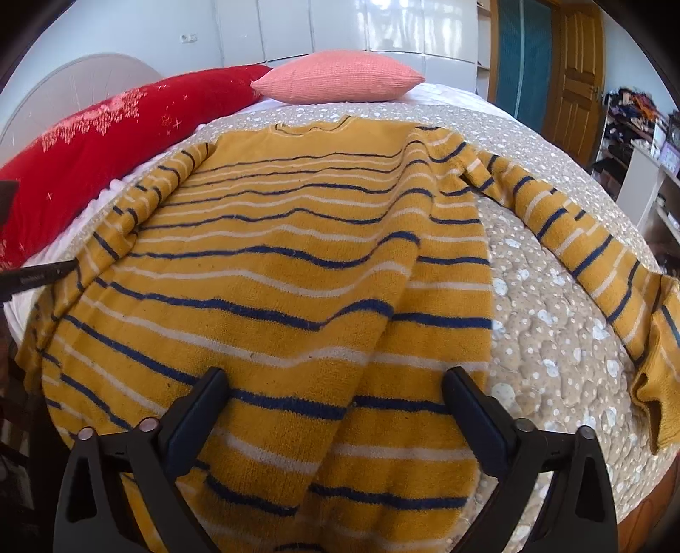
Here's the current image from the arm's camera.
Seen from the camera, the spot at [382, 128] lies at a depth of 29.7 centimeters.
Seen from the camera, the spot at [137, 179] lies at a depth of 33.7 centimeters.
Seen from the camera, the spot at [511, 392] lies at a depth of 9.5 centimeters.
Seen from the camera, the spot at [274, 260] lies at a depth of 14.0 centimeters.
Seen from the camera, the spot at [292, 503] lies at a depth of 6.8 centimeters.
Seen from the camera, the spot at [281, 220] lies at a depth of 16.6 centimeters.
